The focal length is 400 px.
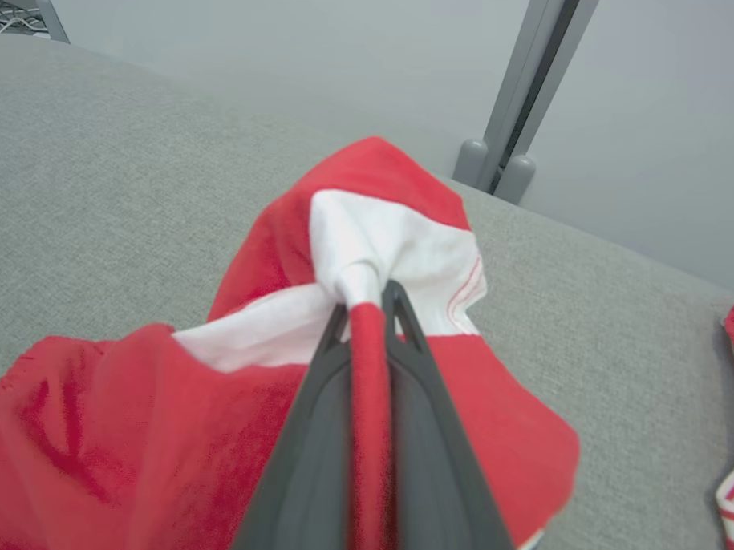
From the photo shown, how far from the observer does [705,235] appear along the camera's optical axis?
492mm

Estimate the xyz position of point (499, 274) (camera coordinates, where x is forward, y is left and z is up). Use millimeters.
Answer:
(253, -86, 1)

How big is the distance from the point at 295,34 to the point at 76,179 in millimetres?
442

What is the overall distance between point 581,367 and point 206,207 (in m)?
0.252

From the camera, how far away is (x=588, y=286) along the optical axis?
0.847ft

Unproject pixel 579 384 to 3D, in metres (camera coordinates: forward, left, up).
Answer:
(0.206, -0.114, -0.059)

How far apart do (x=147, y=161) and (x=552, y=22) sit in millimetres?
442

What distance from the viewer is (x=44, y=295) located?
213mm

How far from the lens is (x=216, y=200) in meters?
0.269

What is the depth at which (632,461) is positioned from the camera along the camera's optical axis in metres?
0.183

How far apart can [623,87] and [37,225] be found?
561 millimetres

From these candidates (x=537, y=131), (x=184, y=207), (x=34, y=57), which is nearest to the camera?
(x=184, y=207)

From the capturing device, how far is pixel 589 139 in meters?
0.488

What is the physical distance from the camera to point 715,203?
461 mm

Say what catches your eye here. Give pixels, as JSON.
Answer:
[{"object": "cloth", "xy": [380, 249]}]

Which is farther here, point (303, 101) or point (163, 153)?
point (303, 101)

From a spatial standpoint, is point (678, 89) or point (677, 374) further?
point (678, 89)

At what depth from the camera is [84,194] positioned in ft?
0.863
